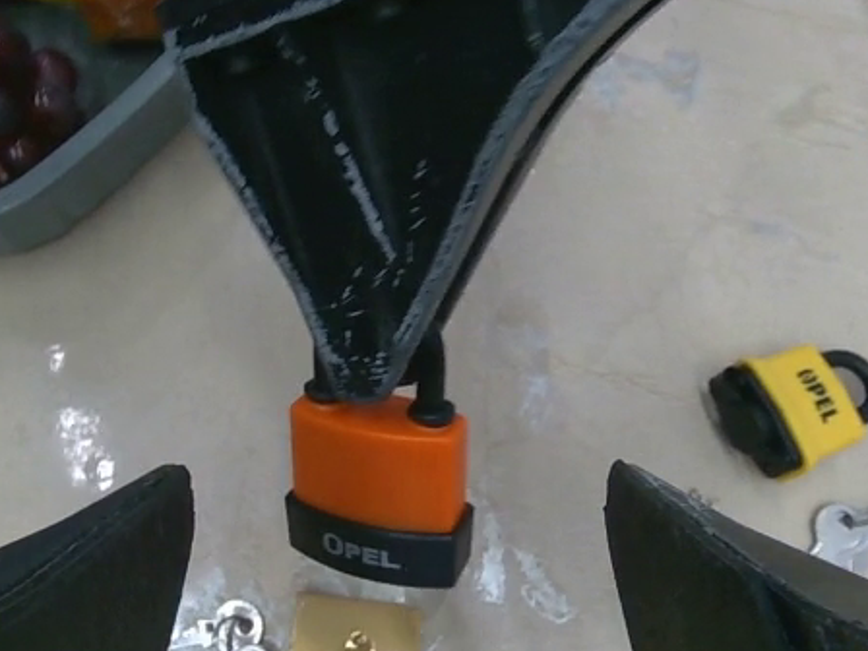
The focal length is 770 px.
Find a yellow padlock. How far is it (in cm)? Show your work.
Location: (787, 415)
Edges: (773, 357), (830, 454)
Size in pixels = √((830 − 773)² + (454 − 357)²) = 113 px
Actual size ≈ 4.2 cm
Distance from the camera = focal length × actual size ÷ size in pixels = 770 × 4.2 ÷ 113 = 28.6 cm
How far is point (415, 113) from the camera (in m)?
0.130
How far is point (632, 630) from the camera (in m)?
0.134
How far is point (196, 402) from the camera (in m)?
0.300
